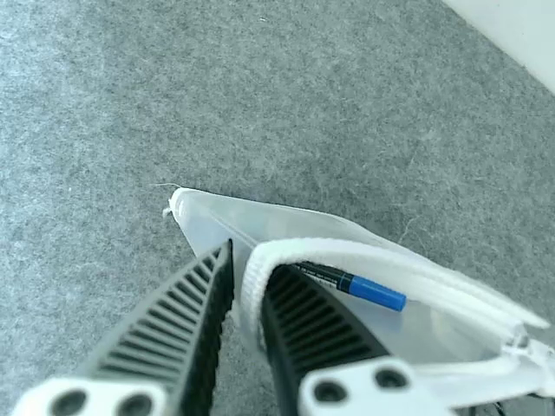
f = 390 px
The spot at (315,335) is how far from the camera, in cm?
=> 9.2 cm.
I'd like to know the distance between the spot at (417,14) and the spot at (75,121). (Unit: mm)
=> 312 mm.
